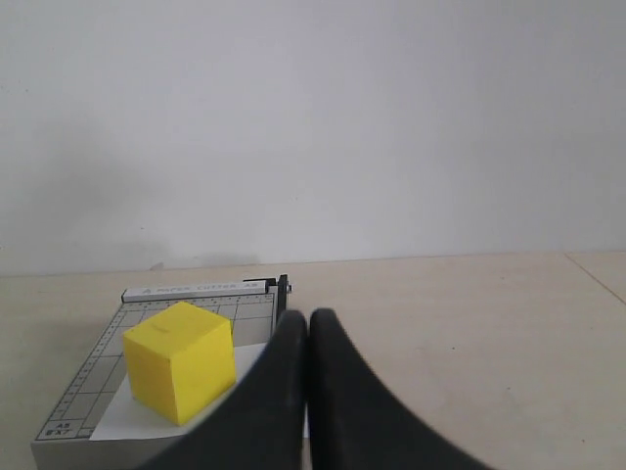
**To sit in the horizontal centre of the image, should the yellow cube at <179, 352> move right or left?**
right

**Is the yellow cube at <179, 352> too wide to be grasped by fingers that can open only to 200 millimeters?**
no

